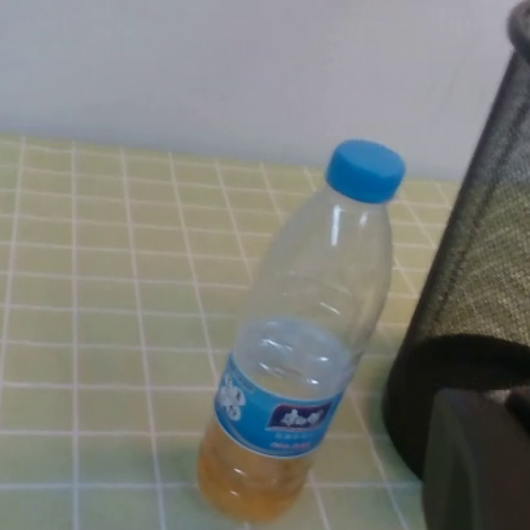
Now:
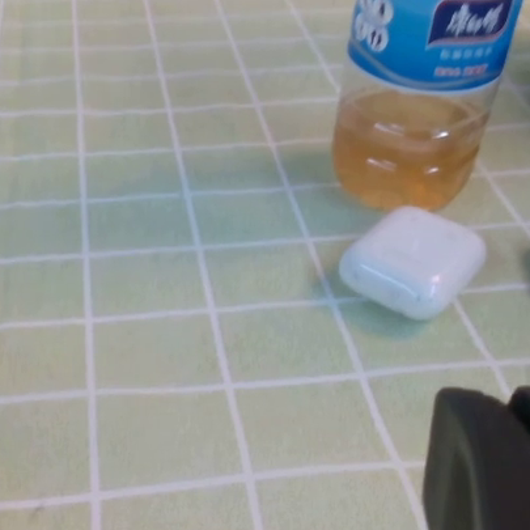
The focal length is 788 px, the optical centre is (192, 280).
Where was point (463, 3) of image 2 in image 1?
[293, 408]
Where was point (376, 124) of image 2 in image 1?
[228, 464]
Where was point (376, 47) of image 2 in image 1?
[232, 416]
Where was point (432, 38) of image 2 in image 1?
[270, 424]
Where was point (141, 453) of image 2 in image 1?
out of view
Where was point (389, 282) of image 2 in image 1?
out of view
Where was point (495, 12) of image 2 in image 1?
[316, 414]
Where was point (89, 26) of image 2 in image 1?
[21, 280]
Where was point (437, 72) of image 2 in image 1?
[273, 445]
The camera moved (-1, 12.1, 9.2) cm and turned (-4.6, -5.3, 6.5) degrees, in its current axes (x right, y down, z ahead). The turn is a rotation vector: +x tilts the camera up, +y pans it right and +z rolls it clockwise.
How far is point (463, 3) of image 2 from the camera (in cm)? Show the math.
Same point in image 1: (293, 408)
Lens distortion: small
With the camera's turn undone = (293, 408) rotated by (4.6, 5.3, -6.5) degrees = (377, 329)
Shift in y = 329 - 3 = 326 px
Pixels from centre = 329 - 280 = 49 px
Depth = (focal length * move down - pixels from centre * move ahead) / shift = (788 * 12.1 - 49 * 9.2) / 326 = (9534.8 - 450.8) / 326 = 9084 / 326 = 27.9 cm
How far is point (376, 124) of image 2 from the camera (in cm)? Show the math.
Same point in image 1: (228, 464)
Lens distortion: small
With the camera's turn undone = (228, 464) rotated by (4.6, 5.3, -6.5) degrees = (317, 391)
Shift in y = 391 - 124 = 267 px
Pixels from centre = 391 - 280 = 111 px
Depth = (focal length * move down - pixels from centre * move ahead) / shift = (788 * 12.1 - 111 * 9.2) / 267 = (9534.8 - 1021.2) / 267 = 8513.6 / 267 = 31.9 cm
